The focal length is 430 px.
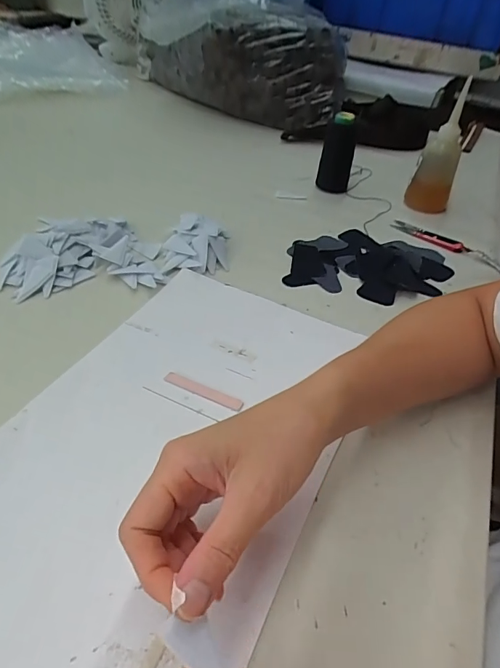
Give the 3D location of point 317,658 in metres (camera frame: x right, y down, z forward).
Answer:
(0.037, 0.178, 0.234)

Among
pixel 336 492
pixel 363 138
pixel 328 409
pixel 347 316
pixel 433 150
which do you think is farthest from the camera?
pixel 363 138

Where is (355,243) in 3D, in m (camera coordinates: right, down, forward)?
(0.143, -0.123, 0.578)

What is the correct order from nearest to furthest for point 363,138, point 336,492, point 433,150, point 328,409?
point 328,409
point 336,492
point 433,150
point 363,138

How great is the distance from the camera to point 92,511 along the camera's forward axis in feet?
0.936

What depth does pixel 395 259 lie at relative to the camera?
0.526m

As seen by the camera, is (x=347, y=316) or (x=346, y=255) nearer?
(x=347, y=316)

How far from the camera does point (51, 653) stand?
22.7 cm

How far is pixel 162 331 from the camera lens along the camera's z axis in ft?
1.375

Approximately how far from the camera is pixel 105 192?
38.50 inches

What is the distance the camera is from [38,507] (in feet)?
0.936

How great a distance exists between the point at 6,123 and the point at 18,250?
630 mm

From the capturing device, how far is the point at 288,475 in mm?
217

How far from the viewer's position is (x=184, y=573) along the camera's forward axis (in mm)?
194

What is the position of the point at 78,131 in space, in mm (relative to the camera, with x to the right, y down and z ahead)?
(-376, -445, 937)

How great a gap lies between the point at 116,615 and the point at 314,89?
942 mm

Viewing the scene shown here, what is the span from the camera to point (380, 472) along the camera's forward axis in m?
0.322

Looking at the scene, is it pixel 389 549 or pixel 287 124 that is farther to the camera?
pixel 287 124

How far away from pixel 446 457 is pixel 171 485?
0.234 metres

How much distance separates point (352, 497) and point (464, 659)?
10.4 cm

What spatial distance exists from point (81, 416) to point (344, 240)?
1.346 feet

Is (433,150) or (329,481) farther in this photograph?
(433,150)

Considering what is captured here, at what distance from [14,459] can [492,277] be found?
555 mm
